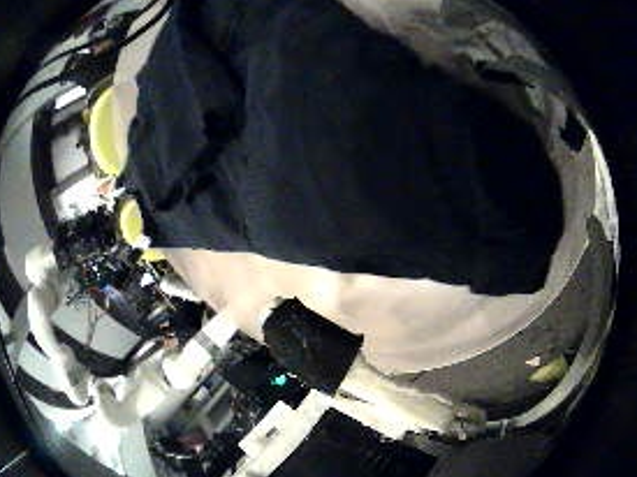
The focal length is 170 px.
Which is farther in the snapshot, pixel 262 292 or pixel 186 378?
pixel 186 378

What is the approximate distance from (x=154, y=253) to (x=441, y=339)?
4.280 feet

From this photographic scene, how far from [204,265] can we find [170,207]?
0.628 ft

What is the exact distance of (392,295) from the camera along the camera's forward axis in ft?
0.436

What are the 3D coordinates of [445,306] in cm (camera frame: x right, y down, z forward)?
(10.1, 5.1, 11.5)

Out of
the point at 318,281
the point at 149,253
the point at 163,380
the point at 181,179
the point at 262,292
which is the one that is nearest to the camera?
the point at 181,179

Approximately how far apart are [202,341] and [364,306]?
55.4 cm

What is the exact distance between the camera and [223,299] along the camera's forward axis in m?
0.337

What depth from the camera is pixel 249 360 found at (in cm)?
51.6

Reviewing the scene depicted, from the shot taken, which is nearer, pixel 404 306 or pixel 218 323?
pixel 404 306

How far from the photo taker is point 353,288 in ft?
0.485

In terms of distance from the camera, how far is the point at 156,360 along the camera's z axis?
1.128 ft

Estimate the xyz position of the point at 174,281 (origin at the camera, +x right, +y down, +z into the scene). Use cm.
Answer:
(-131.2, 38.2, 124.7)

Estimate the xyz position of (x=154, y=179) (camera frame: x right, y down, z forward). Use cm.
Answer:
(-13.5, -5.3, 10.3)

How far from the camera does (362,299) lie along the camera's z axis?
150 mm

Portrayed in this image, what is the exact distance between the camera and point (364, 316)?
160 mm

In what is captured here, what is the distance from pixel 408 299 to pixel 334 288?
0.215ft

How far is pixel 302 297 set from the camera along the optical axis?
0.619 feet

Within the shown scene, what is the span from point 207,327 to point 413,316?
60.2 centimetres

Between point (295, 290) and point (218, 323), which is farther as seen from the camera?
point (218, 323)

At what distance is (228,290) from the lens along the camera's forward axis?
291 millimetres

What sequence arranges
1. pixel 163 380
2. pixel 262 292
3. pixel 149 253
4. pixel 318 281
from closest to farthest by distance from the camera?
pixel 318 281 → pixel 262 292 → pixel 163 380 → pixel 149 253

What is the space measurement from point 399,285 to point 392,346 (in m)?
0.094
